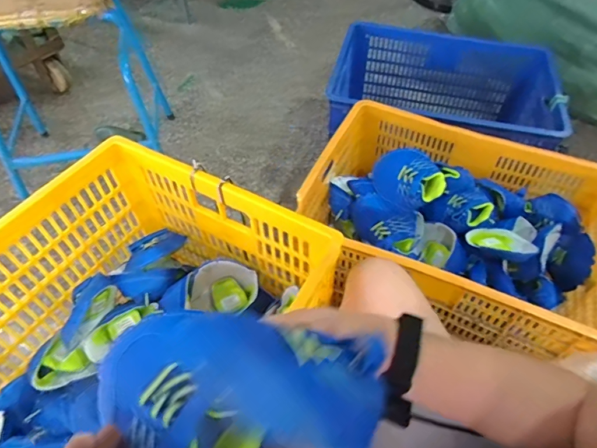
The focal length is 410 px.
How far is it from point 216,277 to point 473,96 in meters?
1.06

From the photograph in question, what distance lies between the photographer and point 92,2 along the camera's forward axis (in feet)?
2.94

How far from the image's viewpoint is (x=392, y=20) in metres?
1.80

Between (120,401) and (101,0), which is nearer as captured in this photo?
(120,401)

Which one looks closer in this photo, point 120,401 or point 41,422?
point 120,401

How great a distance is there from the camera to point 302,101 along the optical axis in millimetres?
1515

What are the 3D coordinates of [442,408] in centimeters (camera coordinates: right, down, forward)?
(13.0, 16.6, 37.4)

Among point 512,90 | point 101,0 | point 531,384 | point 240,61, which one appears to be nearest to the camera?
point 531,384

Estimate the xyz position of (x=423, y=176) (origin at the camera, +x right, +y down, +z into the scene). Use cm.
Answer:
(25.1, -9.5, 80.8)

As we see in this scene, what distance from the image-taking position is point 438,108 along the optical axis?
4.641 feet

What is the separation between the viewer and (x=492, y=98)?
1329 mm

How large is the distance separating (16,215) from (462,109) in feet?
4.26

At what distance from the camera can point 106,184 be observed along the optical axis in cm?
78.1

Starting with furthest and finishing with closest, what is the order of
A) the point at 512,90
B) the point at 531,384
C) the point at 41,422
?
1. the point at 512,90
2. the point at 41,422
3. the point at 531,384

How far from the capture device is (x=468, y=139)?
0.91m

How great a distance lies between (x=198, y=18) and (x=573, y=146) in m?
1.63

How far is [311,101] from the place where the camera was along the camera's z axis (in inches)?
59.19

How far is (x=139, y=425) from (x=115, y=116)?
138.8 cm

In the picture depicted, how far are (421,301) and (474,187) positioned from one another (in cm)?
42.5

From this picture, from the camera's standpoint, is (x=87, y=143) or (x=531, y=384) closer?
(x=531, y=384)

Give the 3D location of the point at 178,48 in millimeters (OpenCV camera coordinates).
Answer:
(-513, -760, 1779)

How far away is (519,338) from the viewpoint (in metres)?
0.74

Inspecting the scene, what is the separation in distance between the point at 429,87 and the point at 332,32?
628 mm
